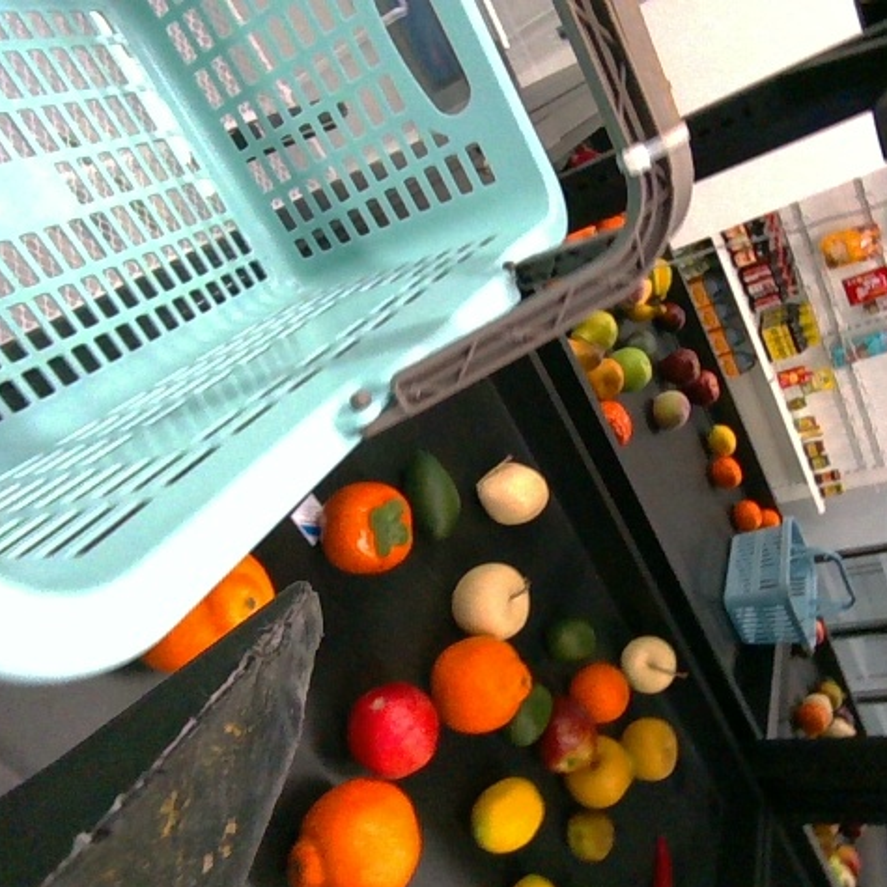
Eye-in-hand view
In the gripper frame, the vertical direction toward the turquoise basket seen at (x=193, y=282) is down.
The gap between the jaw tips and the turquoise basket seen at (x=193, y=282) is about 40.4 centimeters.
